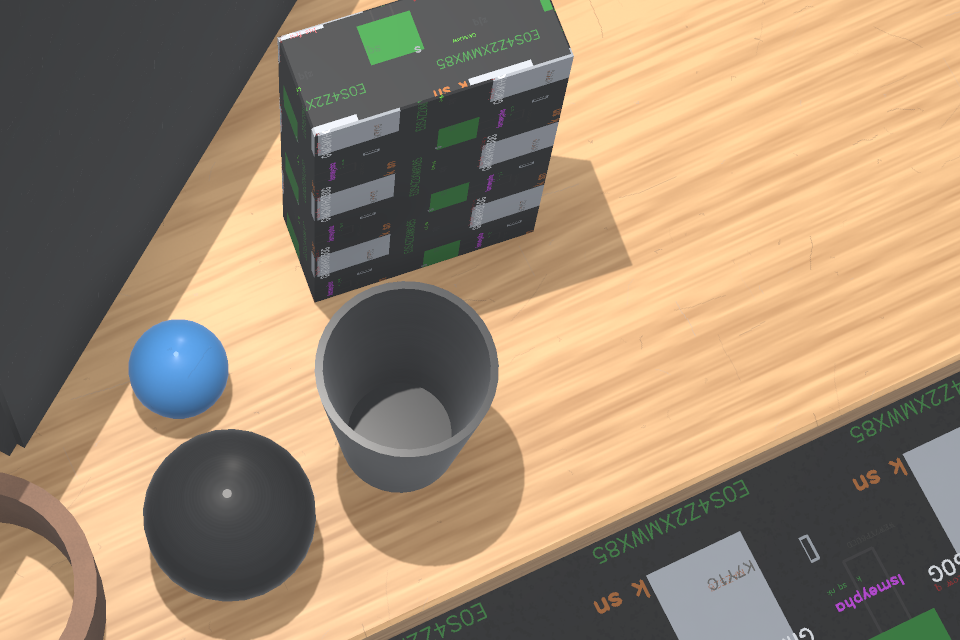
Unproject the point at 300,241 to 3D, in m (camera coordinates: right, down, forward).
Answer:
(-0.072, -0.032, 1.057)

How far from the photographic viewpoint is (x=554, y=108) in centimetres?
96.7

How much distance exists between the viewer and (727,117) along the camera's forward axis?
1.12 m

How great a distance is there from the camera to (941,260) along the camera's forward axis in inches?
43.43

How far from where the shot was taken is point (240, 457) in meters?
0.99

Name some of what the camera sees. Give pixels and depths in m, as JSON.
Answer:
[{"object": "cup", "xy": [405, 381], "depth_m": 1.066}, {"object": "ball", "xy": [229, 515], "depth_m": 0.983}]

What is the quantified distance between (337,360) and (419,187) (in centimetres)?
7.4

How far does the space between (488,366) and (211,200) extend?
0.17m

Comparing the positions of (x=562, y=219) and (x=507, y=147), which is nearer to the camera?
(x=507, y=147)

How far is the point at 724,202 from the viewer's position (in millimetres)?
1106

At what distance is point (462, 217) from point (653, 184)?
10.2 centimetres

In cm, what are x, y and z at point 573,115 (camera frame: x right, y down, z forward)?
(4.0, -8.7, 111.4)

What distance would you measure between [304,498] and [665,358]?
172 mm

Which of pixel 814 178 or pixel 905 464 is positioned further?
pixel 905 464

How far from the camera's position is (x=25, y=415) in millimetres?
1029

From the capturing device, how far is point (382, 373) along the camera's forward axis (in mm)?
1056

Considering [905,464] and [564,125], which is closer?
[564,125]

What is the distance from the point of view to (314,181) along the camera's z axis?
949 millimetres
